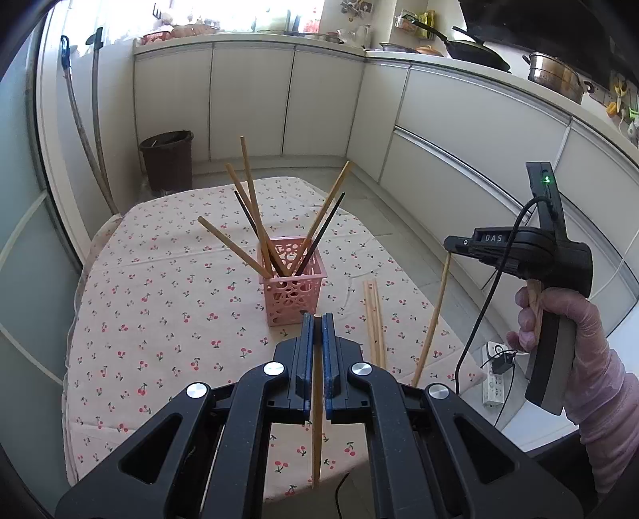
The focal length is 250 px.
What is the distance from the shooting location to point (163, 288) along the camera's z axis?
34.3 cm

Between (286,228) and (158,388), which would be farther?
(286,228)

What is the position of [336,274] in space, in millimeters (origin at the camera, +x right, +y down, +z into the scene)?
(29, 23, 428)

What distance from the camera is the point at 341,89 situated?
1.104 m

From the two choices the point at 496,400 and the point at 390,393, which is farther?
the point at 496,400

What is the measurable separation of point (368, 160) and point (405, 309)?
1047mm

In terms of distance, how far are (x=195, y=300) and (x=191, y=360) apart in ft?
0.333

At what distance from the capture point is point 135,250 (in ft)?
1.278

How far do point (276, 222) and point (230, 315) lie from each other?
0.233 metres

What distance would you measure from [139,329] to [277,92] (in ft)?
3.935

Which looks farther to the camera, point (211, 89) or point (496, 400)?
point (211, 89)

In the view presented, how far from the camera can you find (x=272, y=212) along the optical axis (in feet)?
1.718

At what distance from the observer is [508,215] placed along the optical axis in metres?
0.576

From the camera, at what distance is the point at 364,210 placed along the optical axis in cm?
113.0

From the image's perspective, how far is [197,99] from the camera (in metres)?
0.886

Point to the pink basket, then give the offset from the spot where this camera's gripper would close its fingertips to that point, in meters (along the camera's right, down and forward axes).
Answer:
(293, 289), offset (-0.030, -0.001, 0.156)

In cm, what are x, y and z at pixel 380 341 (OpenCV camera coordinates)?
(8.5, 11.5, 33.0)

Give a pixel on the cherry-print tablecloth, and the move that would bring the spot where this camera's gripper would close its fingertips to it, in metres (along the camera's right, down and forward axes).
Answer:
(159,299), offset (-0.251, 0.026, 0.196)

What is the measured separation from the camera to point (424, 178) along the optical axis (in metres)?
0.891
